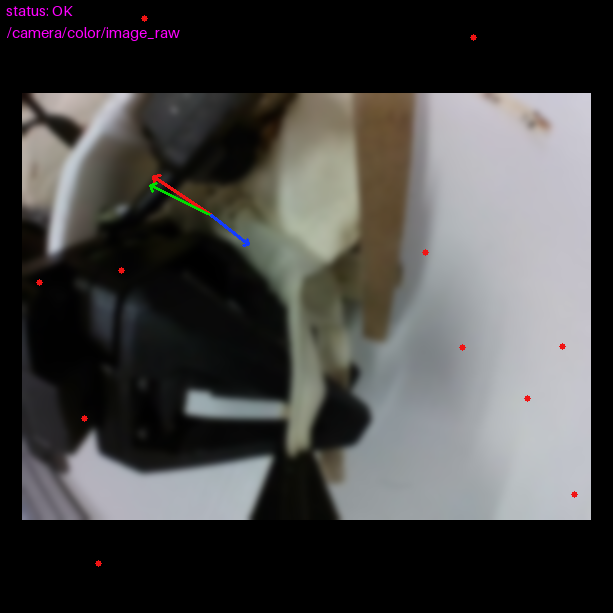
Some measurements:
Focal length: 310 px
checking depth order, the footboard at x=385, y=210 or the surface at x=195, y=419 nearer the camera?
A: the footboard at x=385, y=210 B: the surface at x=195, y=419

A

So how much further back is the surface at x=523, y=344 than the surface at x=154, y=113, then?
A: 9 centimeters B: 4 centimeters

A

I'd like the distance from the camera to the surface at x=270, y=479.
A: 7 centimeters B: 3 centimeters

A

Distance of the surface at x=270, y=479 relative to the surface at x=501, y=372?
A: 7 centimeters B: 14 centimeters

B

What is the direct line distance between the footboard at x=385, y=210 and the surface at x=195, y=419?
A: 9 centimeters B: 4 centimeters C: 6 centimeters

A

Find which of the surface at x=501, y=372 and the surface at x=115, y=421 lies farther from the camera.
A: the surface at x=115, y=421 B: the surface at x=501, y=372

B

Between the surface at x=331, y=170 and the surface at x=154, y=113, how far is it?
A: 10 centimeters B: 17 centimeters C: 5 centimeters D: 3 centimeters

C

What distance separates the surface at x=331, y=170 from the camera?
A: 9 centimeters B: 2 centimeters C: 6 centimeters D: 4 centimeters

A

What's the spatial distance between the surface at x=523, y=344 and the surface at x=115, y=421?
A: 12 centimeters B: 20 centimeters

B

